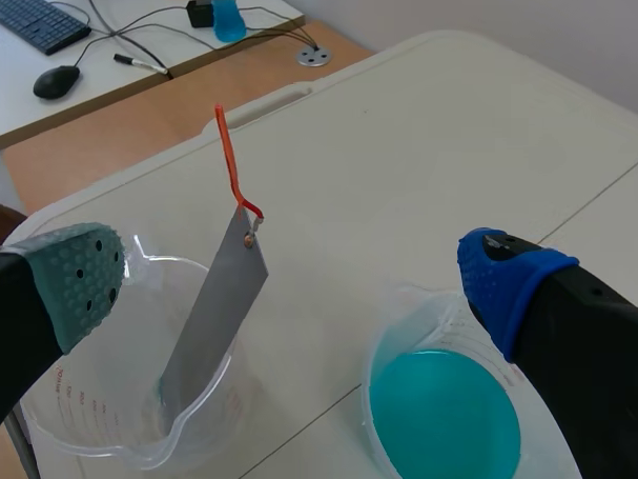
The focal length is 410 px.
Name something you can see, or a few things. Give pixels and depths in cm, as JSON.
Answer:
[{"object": "lighter table", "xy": [7, 67], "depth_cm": 83.5}, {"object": "mouse", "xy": [56, 82], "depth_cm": 76.4}, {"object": "keyboard", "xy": [34, 17], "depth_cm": 91.9}]

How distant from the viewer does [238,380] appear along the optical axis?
244mm

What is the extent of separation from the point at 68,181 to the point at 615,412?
750mm

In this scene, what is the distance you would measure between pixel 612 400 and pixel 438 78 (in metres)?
0.406

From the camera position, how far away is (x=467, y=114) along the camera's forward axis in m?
0.384

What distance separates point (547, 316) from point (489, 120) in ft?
1.116

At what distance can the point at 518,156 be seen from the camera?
34.9 centimetres

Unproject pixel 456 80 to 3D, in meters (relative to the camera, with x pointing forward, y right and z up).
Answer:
(0.413, 0.141, 0.163)

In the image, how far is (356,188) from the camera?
13.30 inches

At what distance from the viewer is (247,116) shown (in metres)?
0.413

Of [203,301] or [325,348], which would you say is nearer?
[203,301]

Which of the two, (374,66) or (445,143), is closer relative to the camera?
(445,143)

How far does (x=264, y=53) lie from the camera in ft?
2.771

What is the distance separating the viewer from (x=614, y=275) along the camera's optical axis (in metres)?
0.279

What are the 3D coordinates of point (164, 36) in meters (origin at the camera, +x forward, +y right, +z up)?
(0.876, -0.332, 0.436)

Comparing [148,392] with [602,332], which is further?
[148,392]

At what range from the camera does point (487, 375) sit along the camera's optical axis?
0.737 feet

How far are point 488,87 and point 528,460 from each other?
1.111 feet
